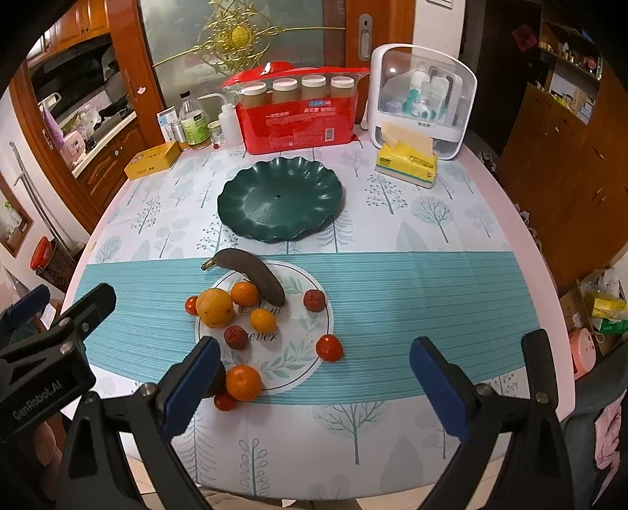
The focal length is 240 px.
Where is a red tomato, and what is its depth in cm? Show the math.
Position in the image: (330, 351)
Endpoints: (319, 338), (340, 358)
Apparent size = √((340 - 319)² + (358 - 338)²) = 29 px
Physical size ≈ 3.6 cm
Depth = focal length × physical size / apparent size = 240 × 3.6 / 29 = 29.8 cm
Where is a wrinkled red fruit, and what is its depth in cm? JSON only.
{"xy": [236, 337], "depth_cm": 29.2}
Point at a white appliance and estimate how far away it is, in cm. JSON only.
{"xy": [391, 100], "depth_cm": 47.9}
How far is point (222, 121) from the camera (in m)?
0.537
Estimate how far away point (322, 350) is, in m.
0.283
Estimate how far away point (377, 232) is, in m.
0.409
